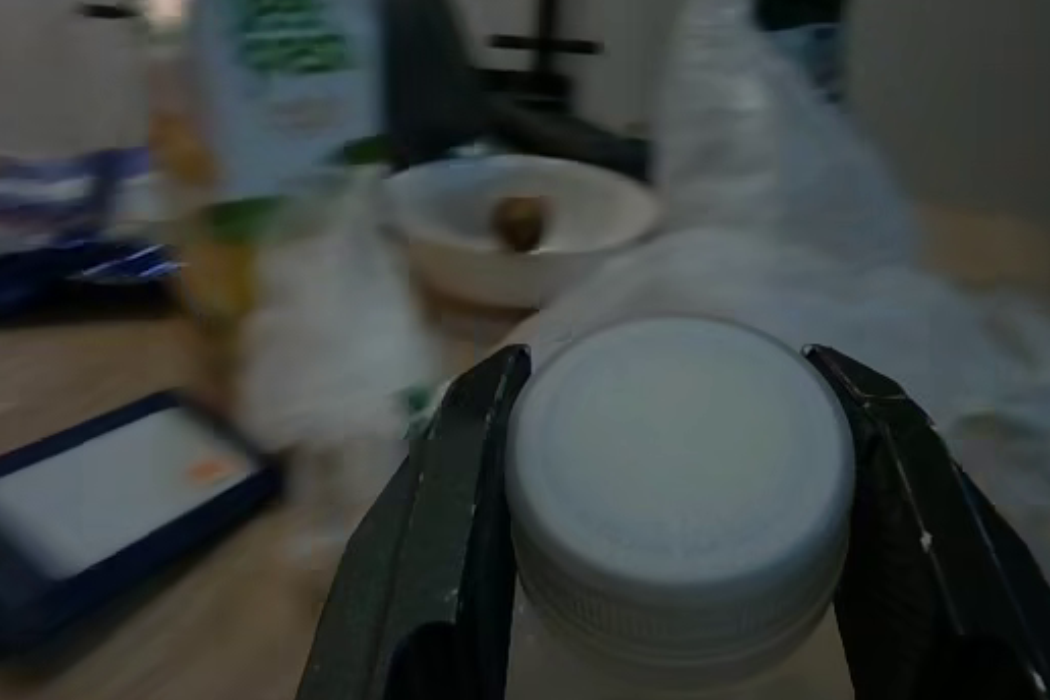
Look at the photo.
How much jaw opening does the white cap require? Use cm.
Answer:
3.3
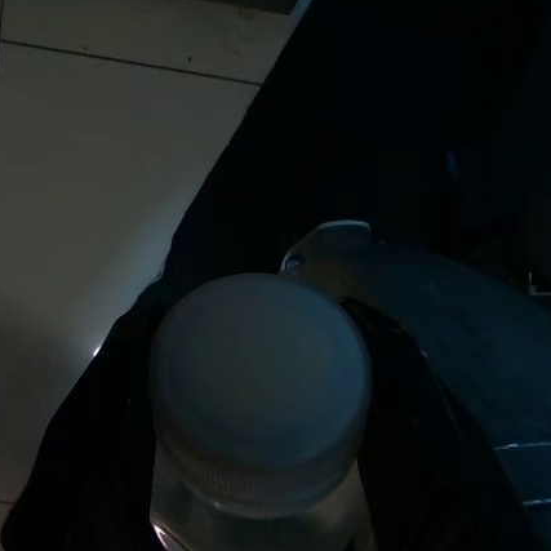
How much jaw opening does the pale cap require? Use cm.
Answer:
3.4
